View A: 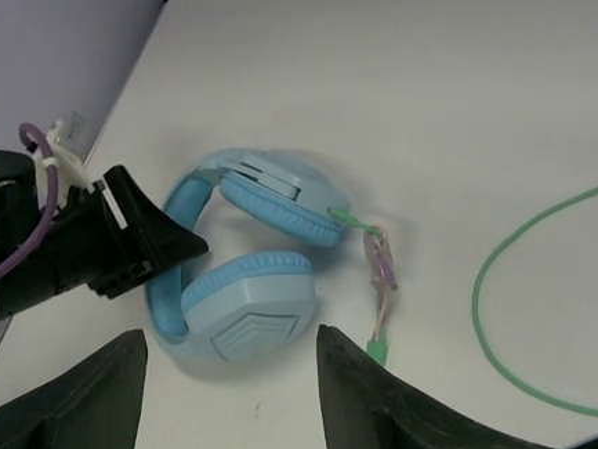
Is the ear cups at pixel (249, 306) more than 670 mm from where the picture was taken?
No
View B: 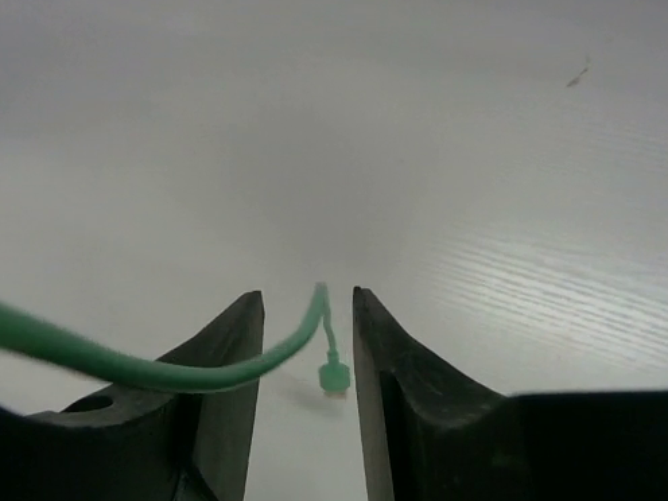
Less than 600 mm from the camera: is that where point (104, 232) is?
Yes
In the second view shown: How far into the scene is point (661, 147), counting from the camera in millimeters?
322 mm
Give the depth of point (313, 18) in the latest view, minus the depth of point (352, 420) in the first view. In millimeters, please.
297 mm
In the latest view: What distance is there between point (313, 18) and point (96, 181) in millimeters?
202 mm
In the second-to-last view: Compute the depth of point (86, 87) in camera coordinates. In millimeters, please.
790 mm
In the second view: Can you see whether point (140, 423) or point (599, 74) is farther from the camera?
Point (599, 74)
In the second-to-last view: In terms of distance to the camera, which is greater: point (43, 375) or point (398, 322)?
Point (43, 375)
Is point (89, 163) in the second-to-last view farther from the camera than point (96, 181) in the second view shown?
Yes
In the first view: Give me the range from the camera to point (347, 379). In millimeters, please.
103 mm
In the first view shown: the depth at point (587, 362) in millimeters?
327 mm
